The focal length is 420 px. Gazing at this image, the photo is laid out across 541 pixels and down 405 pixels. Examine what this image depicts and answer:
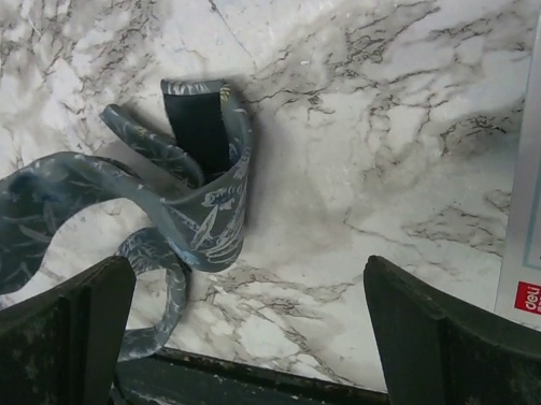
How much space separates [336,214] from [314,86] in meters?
0.07

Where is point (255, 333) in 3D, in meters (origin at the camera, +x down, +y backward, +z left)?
(0.100, -0.319, 0.012)

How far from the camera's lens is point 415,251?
0.21 metres

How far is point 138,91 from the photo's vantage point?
27.8cm

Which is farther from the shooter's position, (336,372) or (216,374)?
(216,374)

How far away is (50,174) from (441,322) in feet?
0.87

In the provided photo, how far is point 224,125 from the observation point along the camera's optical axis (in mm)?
239

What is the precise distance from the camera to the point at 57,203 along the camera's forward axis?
0.950 feet

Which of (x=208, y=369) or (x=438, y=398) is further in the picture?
(x=208, y=369)

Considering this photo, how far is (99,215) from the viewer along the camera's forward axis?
1.249ft

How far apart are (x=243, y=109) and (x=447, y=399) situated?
0.17 m

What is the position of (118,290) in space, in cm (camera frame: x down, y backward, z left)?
(2.8, -13.3, 4.8)

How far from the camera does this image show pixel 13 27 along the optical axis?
0.33 meters

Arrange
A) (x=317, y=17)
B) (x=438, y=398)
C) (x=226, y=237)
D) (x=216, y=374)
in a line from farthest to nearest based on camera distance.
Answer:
(x=216, y=374)
(x=226, y=237)
(x=317, y=17)
(x=438, y=398)

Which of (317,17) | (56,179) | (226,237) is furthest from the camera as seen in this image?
(56,179)

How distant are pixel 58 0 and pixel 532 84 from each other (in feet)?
0.96

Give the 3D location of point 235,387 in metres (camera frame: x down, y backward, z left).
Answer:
(0.167, -0.377, 0.032)

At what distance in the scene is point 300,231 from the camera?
24.8 centimetres

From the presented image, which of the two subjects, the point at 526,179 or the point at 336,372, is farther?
the point at 336,372

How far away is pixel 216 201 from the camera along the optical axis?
8.33 inches

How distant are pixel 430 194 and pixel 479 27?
0.07 meters

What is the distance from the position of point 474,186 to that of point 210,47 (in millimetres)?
150

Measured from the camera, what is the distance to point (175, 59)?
0.25 m
